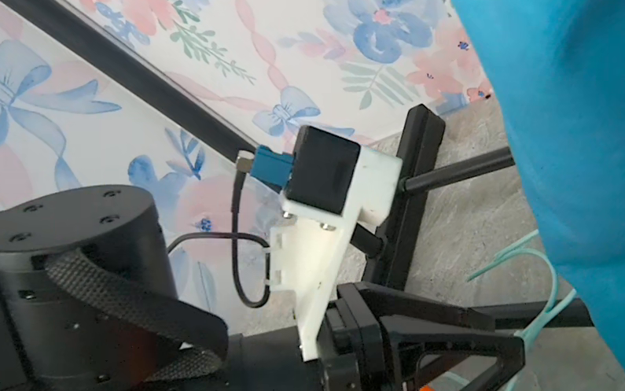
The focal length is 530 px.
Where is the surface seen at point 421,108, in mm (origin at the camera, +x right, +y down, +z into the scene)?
(137, -100, 638)

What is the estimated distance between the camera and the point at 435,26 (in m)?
0.59

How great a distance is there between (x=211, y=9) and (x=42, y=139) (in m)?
0.28

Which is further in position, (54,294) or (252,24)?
(252,24)

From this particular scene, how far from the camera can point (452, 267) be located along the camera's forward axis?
50.8 cm

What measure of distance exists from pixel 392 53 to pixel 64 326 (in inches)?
20.76

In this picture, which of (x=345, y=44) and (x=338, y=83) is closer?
(x=345, y=44)

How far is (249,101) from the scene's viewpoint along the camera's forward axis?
2.775 feet

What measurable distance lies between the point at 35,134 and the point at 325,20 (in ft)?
1.37

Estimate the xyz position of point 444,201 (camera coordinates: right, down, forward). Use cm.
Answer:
(15.0, 0.6, 57.3)

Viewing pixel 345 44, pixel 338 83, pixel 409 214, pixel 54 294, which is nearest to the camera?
pixel 54 294

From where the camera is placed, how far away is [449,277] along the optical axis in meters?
0.51

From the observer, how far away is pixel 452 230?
53.7 centimetres

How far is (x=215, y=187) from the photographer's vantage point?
91.6cm

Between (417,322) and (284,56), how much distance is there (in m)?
0.55

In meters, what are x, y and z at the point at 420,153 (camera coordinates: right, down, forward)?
(0.131, -0.047, 0.612)

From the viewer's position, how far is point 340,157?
9.09 inches

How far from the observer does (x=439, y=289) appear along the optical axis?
1.668ft

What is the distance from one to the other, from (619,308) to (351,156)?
137mm

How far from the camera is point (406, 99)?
702 millimetres

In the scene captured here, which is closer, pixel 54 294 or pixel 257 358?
pixel 54 294

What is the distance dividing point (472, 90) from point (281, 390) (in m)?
0.51

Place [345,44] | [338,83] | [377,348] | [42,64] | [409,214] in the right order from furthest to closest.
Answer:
[42,64]
[338,83]
[345,44]
[409,214]
[377,348]
